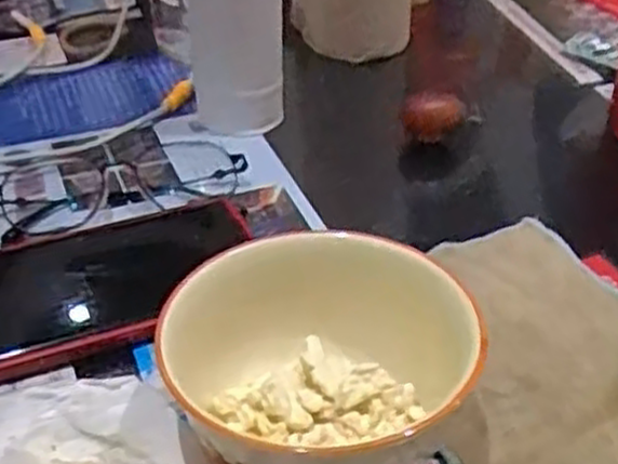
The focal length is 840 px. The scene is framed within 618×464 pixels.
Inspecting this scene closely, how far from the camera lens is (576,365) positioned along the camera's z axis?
1.191 feet

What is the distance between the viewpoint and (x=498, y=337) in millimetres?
374

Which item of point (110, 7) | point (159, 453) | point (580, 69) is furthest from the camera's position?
point (110, 7)

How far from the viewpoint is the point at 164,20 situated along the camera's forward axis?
64.8cm

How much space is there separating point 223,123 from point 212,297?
0.224m

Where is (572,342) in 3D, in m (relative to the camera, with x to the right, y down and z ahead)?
(0.121, 0.051, 0.374)

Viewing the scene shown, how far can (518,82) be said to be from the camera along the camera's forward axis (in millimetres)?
868

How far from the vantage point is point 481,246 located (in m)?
0.436

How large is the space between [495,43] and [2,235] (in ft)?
1.749

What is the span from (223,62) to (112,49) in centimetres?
12.2

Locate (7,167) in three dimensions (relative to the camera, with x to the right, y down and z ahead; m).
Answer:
(-0.175, -0.036, 0.511)

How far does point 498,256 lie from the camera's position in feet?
1.405

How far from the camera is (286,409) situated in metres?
0.326

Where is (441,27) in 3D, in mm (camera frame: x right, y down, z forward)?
(121, -182, 779)

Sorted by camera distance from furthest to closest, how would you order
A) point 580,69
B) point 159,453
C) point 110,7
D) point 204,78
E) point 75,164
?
point 110,7, point 580,69, point 204,78, point 75,164, point 159,453

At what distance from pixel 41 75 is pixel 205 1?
0.508ft

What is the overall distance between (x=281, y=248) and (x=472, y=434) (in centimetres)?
10.8

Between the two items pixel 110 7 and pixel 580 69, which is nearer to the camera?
pixel 580 69

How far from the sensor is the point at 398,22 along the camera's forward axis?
63.2cm

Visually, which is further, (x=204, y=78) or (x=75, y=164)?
(x=204, y=78)

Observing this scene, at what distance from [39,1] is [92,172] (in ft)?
0.943

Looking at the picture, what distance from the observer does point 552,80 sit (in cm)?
87.2
